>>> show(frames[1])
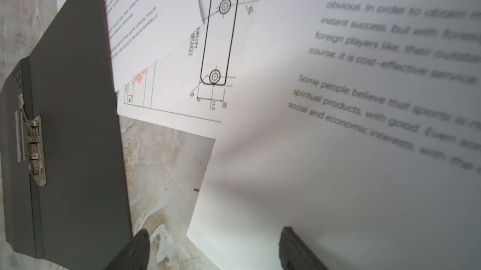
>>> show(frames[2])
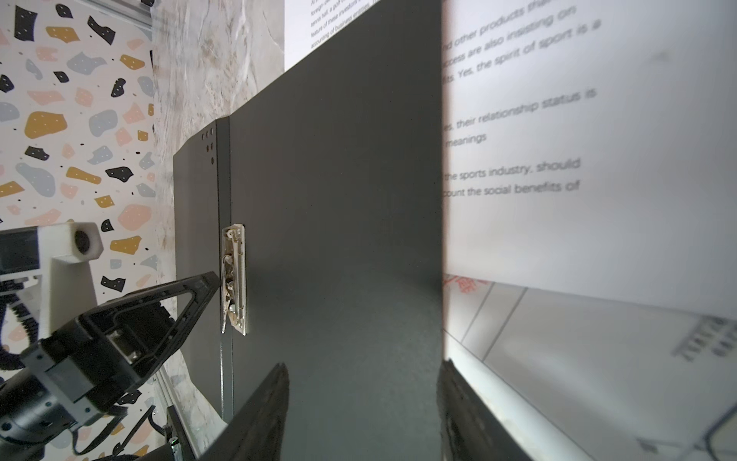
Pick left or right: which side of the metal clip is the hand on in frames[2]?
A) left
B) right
B) right

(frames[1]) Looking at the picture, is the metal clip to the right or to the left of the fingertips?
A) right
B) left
B) left

